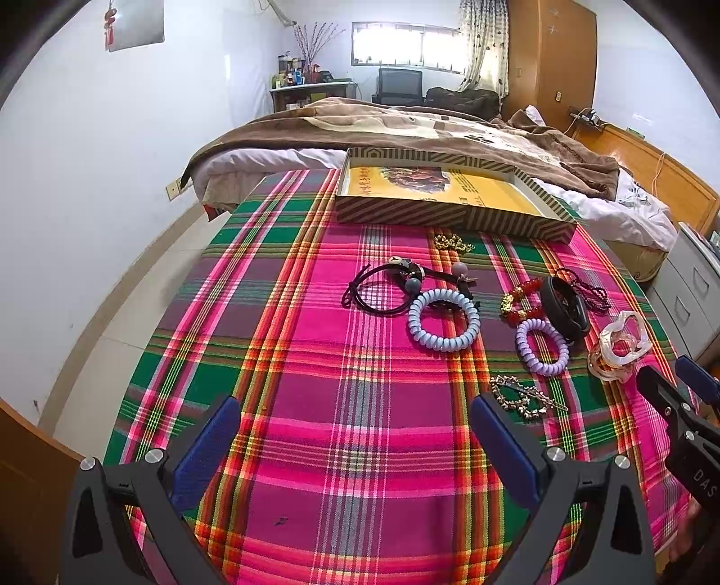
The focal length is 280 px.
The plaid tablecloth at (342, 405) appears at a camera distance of 162mm.
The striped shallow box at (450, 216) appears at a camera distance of 289mm.
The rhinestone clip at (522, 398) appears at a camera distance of 157mm.
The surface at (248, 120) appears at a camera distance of 1682mm.
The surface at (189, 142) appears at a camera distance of 1174mm.
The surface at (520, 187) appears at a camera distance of 409mm.
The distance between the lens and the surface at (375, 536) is 108mm.
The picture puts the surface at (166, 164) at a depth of 1061mm.
